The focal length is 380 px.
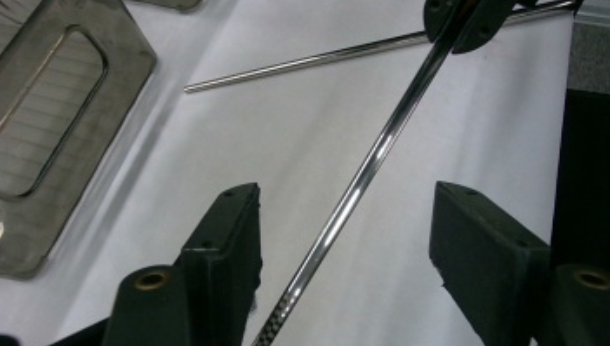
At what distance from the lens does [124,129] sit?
0.742ft

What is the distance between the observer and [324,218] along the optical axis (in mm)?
190

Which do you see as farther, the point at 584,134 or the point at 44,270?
the point at 584,134

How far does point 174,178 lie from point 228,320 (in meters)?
0.151

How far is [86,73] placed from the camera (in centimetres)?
19.2

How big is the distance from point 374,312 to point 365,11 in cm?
18.4

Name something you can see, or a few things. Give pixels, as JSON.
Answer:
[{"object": "rod", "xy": [357, 188]}]

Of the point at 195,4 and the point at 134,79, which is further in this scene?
the point at 195,4

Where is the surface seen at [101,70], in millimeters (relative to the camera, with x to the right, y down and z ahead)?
(-106, -53, 201)

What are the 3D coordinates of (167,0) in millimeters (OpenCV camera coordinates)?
(-91, -114, 255)

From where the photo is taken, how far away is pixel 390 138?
0.348 feet

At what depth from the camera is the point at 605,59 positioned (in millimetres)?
1003

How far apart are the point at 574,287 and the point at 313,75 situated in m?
0.188

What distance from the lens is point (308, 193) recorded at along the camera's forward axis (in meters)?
0.196

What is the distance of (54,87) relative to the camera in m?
0.177

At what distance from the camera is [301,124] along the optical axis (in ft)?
0.703

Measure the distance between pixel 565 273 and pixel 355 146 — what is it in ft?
0.475
